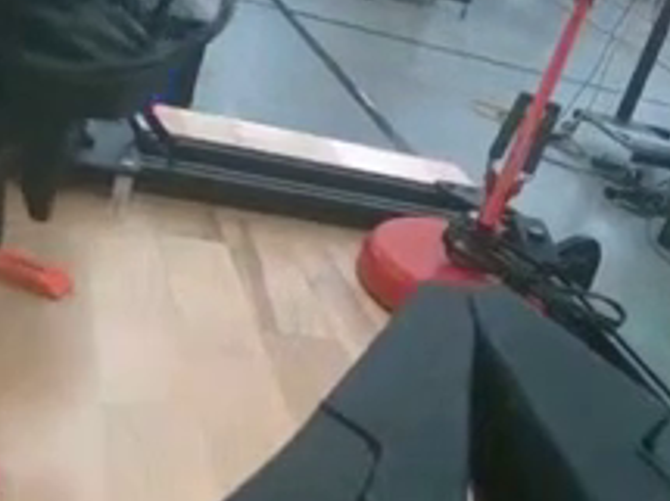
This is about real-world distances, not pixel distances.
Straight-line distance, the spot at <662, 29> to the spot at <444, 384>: 5.068 m.
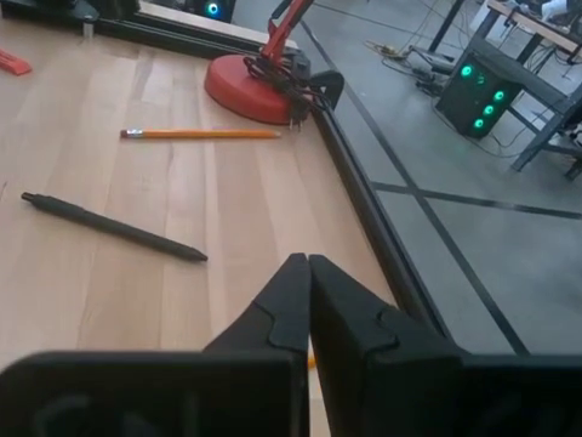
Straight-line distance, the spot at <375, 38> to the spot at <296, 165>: 4.644 m.
